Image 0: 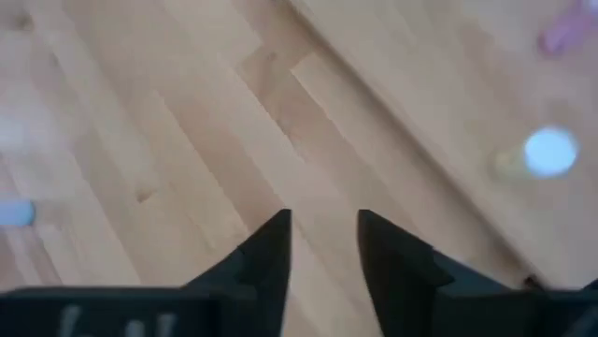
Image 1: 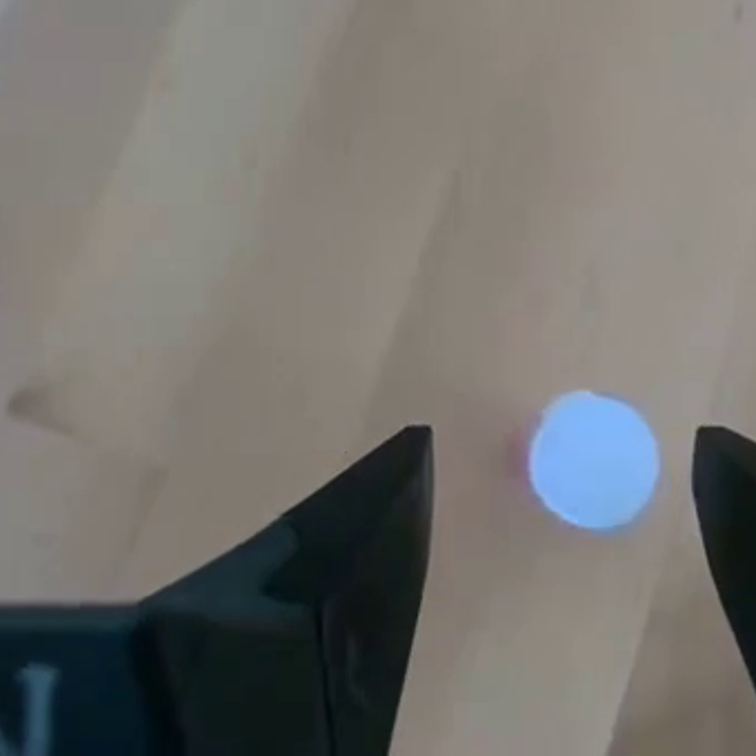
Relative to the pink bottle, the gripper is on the left.
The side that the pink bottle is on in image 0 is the right.
